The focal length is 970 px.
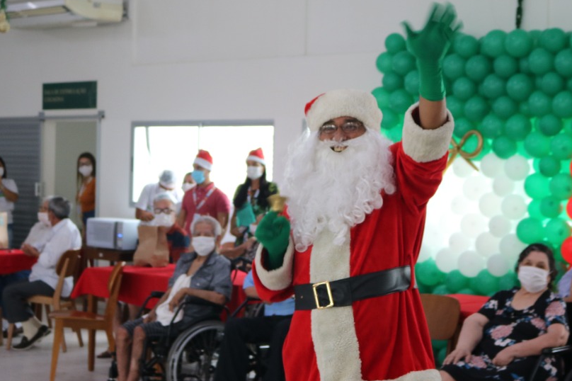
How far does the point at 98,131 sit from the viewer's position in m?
10.5

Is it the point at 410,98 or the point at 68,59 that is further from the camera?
the point at 68,59

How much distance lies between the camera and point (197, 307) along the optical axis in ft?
18.3

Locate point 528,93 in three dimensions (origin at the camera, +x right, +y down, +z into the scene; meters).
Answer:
(1.65, -0.66, 6.52)

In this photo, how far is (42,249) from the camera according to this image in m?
7.98

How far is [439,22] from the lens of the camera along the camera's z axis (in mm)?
2337

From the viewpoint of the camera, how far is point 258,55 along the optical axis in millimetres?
9052

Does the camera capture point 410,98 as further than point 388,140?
Yes

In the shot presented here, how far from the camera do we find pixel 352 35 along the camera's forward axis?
8279 millimetres

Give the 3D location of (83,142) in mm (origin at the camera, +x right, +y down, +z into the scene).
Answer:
(-2381, -562, 11640)

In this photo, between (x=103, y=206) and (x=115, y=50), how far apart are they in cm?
165

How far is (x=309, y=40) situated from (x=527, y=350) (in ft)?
16.1

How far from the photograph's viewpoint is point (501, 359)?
4.29 meters

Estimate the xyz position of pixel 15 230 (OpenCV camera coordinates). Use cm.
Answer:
(-318, 47, 1164)

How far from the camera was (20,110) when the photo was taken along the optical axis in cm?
1155

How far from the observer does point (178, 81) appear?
32.0ft

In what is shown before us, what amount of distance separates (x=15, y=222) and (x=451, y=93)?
657cm

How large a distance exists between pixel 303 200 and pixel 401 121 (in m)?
4.47

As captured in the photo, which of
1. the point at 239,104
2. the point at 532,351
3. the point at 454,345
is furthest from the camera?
the point at 239,104

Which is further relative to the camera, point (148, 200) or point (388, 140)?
point (148, 200)

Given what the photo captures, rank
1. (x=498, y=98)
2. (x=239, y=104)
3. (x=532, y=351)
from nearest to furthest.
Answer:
(x=532, y=351) < (x=498, y=98) < (x=239, y=104)

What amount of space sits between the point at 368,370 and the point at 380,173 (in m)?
0.54

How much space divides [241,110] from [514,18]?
2.96m
